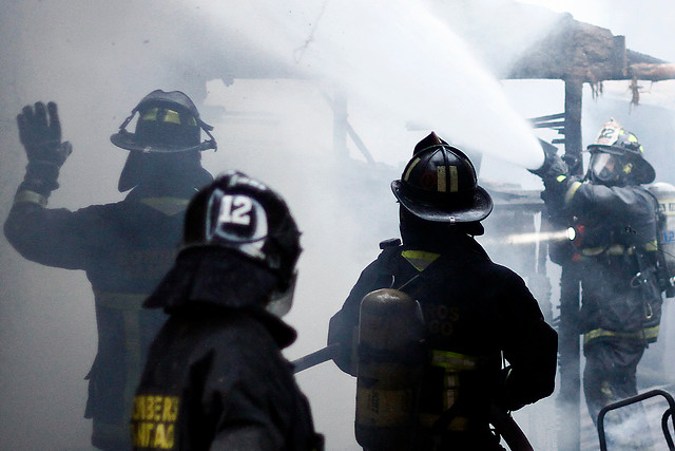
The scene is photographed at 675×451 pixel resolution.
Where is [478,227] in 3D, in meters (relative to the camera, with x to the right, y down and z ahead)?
(0.56, 0.01, 4.57)

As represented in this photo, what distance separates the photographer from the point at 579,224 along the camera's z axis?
34.8ft

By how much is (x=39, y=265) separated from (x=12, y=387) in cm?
118

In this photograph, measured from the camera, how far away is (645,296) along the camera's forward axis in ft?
33.8

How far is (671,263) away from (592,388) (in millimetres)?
1331

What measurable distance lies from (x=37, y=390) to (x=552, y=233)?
5.32 m

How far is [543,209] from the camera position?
1312 cm

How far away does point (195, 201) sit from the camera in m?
2.45

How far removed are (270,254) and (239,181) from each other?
0.17 metres

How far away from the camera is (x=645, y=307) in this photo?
1029 cm

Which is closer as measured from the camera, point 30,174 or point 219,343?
point 219,343

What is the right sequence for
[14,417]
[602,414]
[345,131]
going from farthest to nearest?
[345,131]
[14,417]
[602,414]

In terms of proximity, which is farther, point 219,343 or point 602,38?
point 602,38

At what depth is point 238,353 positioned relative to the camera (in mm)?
2168

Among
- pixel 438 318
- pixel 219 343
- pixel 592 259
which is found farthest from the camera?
pixel 592 259

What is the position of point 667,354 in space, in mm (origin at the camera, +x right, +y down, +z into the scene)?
(6771, 2643, 23406)

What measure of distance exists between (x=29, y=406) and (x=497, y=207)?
21.5ft

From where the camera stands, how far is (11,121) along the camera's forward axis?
869 cm

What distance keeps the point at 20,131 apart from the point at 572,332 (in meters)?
6.76

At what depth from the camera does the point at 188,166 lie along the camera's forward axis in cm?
702

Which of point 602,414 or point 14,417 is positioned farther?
point 14,417

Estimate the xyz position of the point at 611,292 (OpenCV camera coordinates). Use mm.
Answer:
(2490, 605, 10367)

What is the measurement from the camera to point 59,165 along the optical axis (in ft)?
20.8
